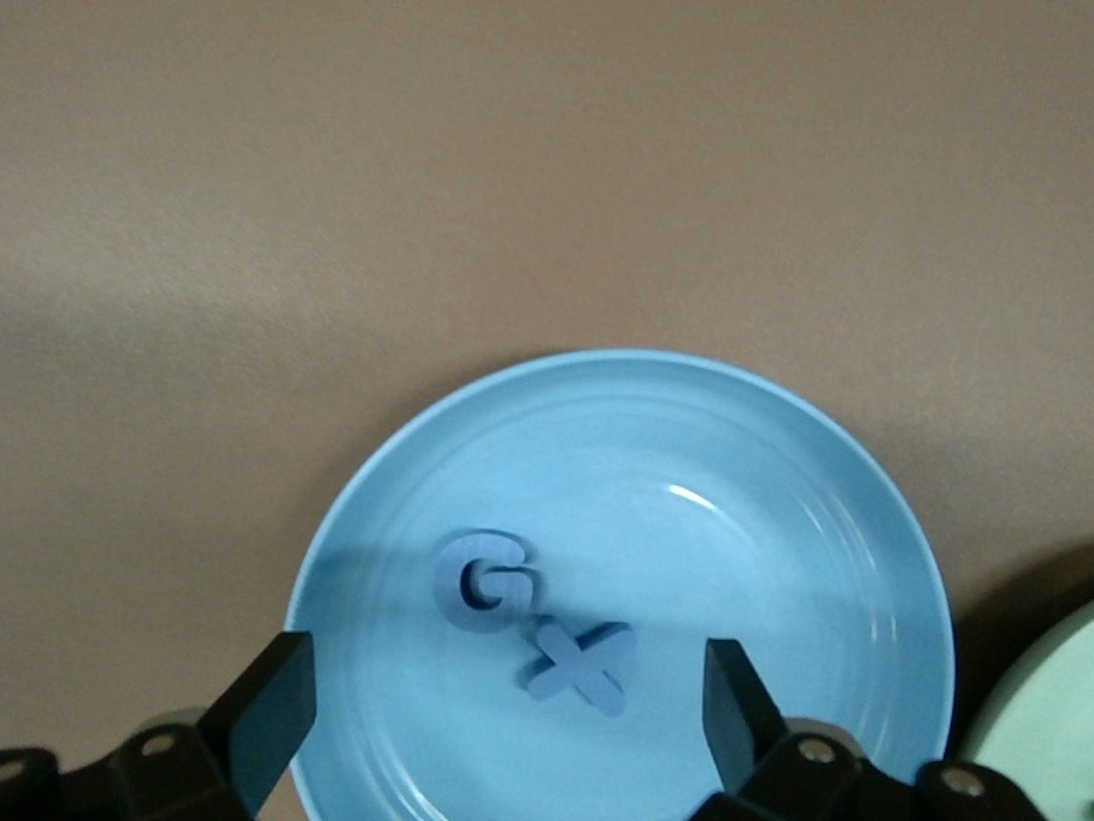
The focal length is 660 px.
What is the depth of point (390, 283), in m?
0.21
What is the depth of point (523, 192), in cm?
20.8
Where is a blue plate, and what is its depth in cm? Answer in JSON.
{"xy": [681, 500], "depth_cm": 21.0}
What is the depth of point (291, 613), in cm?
18.6
